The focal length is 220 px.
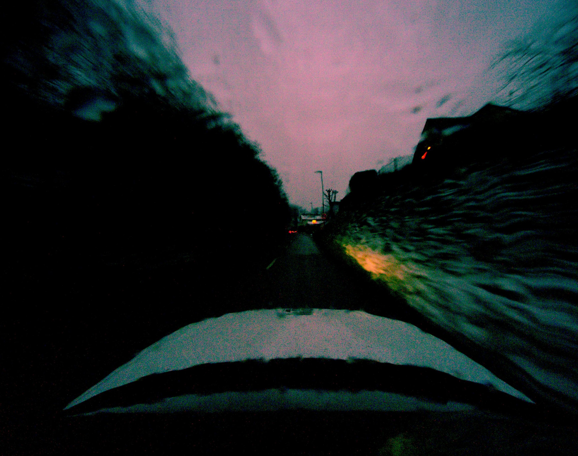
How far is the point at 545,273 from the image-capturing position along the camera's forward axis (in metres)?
2.54

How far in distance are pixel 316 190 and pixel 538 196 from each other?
20.4m

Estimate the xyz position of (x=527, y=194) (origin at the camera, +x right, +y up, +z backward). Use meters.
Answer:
(3.87, 0.53, -3.57)

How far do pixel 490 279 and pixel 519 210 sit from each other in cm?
143

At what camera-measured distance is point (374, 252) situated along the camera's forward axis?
6.31m

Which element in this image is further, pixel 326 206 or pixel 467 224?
pixel 326 206

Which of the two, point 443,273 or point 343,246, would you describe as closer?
point 443,273

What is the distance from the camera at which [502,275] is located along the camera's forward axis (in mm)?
2920

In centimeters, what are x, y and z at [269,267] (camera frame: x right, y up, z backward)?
(-96, -162, -878)

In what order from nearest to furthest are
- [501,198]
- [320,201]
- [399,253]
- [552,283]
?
[552,283]
[501,198]
[399,253]
[320,201]

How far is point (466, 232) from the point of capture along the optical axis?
404 cm

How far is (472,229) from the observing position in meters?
4.07

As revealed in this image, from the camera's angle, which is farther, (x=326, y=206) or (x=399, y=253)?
(x=326, y=206)

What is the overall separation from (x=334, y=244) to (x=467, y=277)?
8062 mm

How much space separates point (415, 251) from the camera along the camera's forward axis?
195 inches

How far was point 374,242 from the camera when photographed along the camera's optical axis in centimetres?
691

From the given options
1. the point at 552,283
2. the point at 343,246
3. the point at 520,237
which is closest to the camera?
the point at 552,283

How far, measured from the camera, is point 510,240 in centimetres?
325

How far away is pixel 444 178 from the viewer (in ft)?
20.0

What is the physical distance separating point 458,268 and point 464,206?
1841mm

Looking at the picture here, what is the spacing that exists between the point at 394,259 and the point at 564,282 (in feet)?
9.82

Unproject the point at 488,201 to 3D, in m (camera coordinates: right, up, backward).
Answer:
(3.79, 0.49, -4.18)

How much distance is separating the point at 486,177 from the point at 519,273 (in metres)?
2.84
